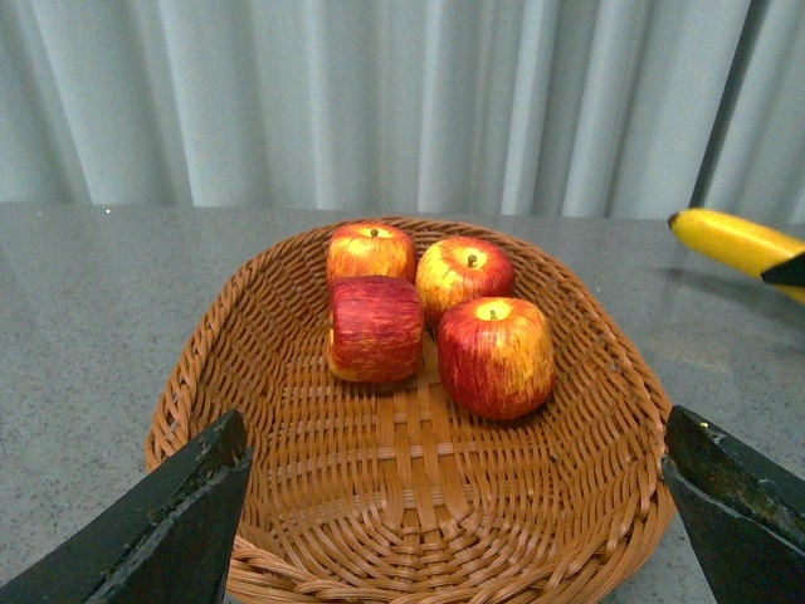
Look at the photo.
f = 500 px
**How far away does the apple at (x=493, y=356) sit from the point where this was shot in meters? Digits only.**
0.262

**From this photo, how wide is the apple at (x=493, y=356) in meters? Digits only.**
0.063

